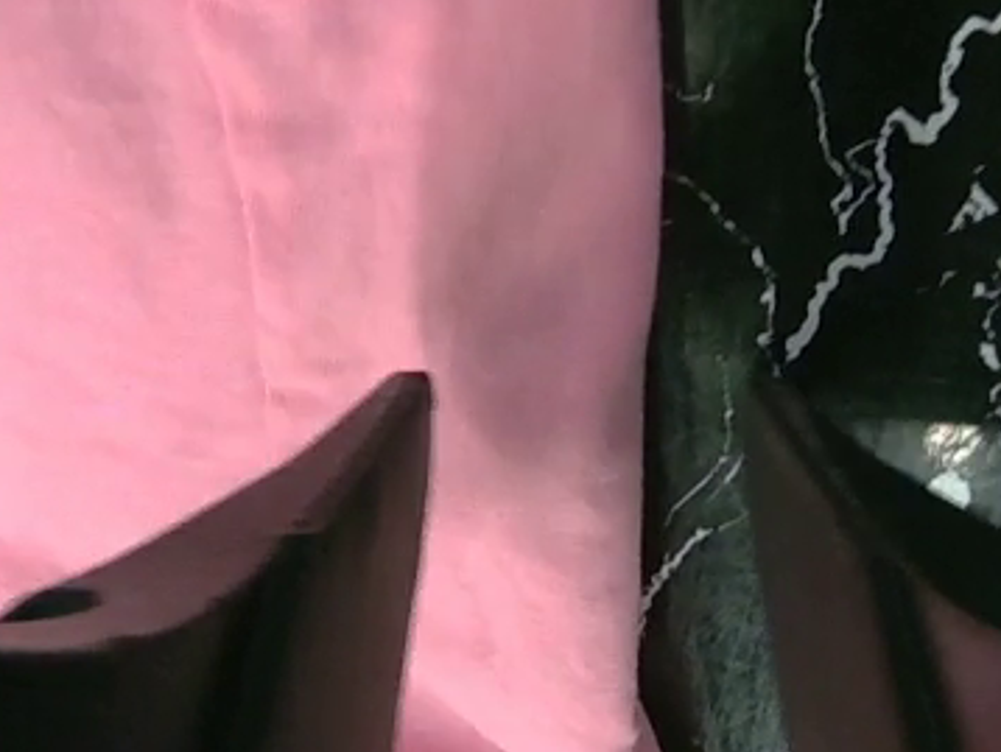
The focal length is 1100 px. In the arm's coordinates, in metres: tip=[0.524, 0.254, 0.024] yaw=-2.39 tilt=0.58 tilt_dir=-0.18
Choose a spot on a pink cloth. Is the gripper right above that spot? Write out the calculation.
Pink cloth: pixel (177, 62)
Spot straight below the gripper: (582, 397)
Gap right in the image ≈ -0.051 m
Gap up in the image ≈ 0.045 m
Image right, in the arm's axes = (cos(yaw), sin(yaw)) = (cos(-2.39), sin(-2.39)) = (-0.731, -0.683)
Image up, in the arm's axes = (-sin(yaw), cos(yaw)) = (0.683, -0.731)
Move = gap right × image right + gap up × image up = -0.051 × (-0.731, -0.683) + 0.045 × (0.683, -0.731) = (0.068, 0.002) m
Target = tip + move = (0.524, 0.254) + (0.068, 0.002) = (0.592, 0.256) m
Length of the move = √(0.068² + 0.002²) = 0.068 m
Lined up (within 0.02 m)? 0.068 ≥ 0.02, so no
